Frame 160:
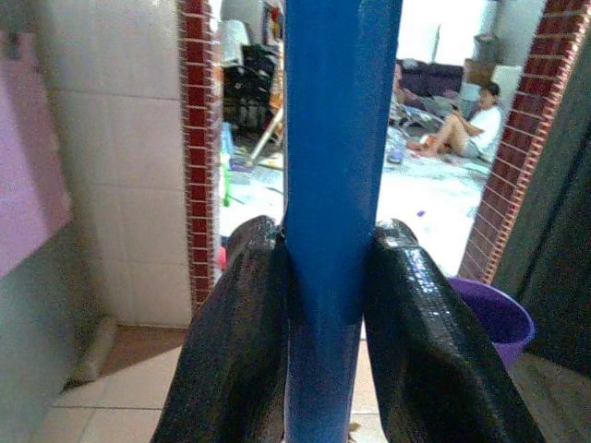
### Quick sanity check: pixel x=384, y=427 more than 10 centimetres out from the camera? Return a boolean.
false

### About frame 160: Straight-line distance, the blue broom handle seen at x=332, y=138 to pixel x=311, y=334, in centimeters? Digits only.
4.6

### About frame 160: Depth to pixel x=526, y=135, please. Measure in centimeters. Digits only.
105.8

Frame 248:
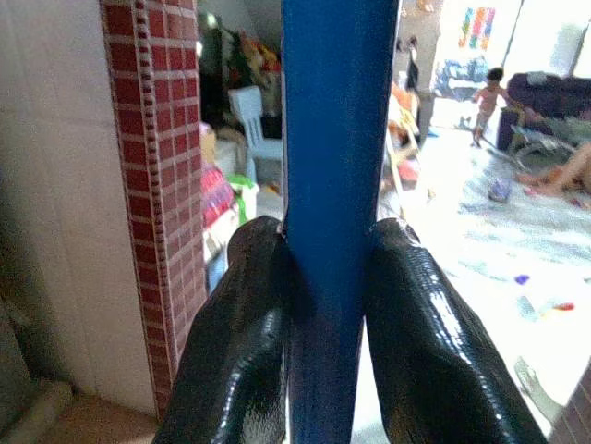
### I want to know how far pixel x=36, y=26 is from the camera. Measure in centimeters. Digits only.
60.6

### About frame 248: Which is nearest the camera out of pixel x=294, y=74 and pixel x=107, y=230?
pixel x=294, y=74

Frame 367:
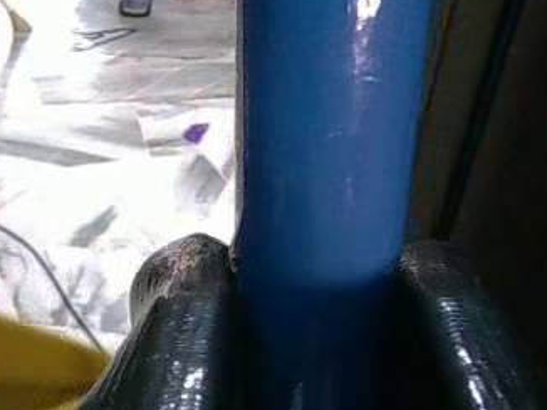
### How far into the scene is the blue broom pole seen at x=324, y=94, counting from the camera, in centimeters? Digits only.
7.5

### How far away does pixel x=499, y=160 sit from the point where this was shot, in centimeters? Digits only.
80.4

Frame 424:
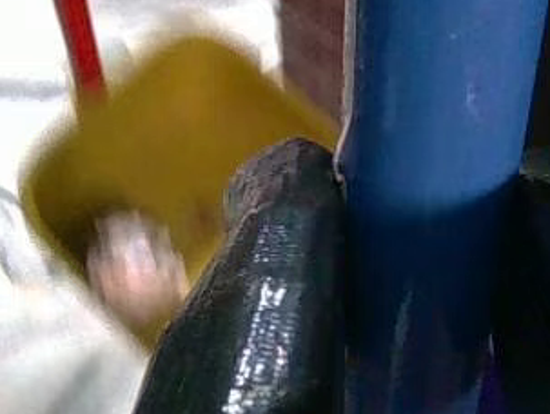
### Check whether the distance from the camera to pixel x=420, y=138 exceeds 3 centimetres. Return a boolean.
true

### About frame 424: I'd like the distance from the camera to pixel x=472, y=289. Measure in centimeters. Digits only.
8.4

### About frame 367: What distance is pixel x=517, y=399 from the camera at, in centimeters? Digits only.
6.3

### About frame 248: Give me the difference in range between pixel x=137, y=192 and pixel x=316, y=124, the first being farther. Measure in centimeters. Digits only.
59.5

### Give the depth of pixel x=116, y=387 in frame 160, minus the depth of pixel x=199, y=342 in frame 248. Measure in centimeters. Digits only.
96.9

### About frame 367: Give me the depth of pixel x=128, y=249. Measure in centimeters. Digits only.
139.8

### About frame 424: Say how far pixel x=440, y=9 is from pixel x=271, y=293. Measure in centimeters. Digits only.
3.1

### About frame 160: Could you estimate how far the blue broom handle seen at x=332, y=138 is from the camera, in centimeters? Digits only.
6.9

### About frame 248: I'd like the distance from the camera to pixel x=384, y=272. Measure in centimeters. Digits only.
7.9

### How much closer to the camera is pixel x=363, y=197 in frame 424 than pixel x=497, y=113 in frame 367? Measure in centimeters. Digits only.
69.6

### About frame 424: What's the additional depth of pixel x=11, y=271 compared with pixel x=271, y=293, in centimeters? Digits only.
114.2

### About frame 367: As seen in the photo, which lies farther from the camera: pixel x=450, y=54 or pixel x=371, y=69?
pixel x=450, y=54

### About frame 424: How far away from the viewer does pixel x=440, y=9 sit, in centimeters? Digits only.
6.9

